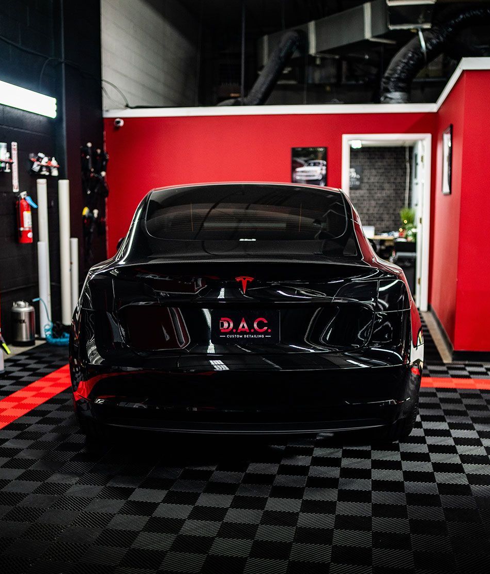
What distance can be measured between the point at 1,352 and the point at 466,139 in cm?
391

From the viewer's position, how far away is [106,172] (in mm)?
8346

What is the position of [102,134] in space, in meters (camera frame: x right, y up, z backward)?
(-1.81, 1.94, -8.07)

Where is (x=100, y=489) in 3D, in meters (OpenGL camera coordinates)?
(-0.60, -0.84, -2.64)

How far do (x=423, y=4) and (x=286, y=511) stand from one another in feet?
19.3

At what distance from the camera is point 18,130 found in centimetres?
583

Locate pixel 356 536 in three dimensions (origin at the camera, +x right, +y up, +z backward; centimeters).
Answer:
(39, -87, -224)

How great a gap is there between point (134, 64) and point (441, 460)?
762 cm

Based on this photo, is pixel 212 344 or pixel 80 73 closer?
pixel 212 344

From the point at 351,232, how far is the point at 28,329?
378cm

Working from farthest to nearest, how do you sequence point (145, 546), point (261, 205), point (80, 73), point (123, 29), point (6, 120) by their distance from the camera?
point (123, 29), point (80, 73), point (6, 120), point (261, 205), point (145, 546)

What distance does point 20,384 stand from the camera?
4430 millimetres

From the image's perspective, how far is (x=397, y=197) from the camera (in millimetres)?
14235

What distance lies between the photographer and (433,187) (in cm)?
798

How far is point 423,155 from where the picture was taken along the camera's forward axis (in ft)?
26.6

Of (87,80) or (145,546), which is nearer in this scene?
(145,546)

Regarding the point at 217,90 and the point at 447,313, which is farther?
the point at 217,90

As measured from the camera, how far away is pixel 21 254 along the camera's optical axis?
595 cm

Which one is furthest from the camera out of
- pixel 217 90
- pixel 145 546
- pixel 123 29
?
pixel 217 90

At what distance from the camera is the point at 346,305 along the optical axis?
94.7 inches

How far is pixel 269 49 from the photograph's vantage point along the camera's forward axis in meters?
10.8

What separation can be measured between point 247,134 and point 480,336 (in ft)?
13.6

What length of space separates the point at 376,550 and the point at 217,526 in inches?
22.3
